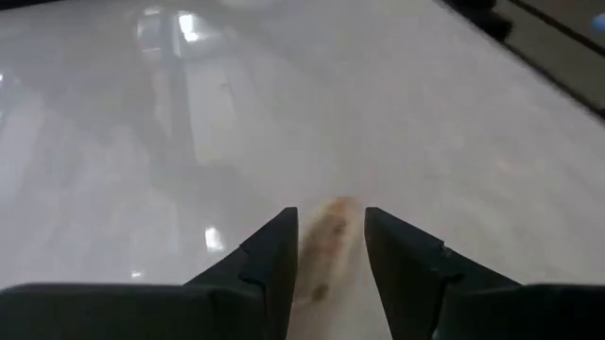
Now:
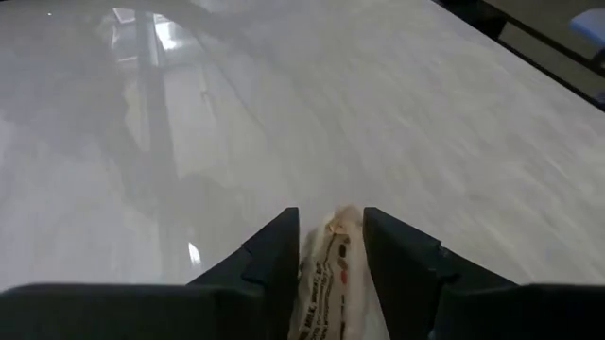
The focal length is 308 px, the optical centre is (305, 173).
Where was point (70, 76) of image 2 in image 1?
[101, 65]
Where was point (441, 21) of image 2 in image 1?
[450, 22]
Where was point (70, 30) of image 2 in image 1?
[100, 21]
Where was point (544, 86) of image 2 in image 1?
[541, 89]
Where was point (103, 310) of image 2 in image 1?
on the gripper
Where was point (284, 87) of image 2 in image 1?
[297, 81]
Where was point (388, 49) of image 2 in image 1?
[397, 48]
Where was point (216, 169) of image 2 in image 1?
[233, 154]
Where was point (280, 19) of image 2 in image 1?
[296, 16]
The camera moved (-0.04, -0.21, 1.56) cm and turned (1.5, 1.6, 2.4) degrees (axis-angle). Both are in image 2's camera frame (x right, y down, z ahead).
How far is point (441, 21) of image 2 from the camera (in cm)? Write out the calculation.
Same point in image 1: (450, 22)
Lens distortion: small
Corrected for the turn = (450, 22) rotated by (-1.5, -1.6, -2.4) degrees = (432, 28)
Shift in x = 432 - 441 = -9 px, too small to triangulate
Depth ≈ 21.9 cm
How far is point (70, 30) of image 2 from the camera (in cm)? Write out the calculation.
Same point in image 1: (100, 21)
Lens distortion: small
Corrected for the turn = (100, 21) rotated by (-1.5, -1.6, -2.4) degrees = (84, 37)
Shift in x = 84 - 70 = 14 px
Pixels from centre = 84 - 305 = -221 px
Depth = (focal length · move right - pixels from centre · move ahead) / shift = (308 · (-0.04) - (-221) · 1.56) / 14 = (-12.32 - (-344.76)) / 14 = 332.44 / 14 = 23.7 cm
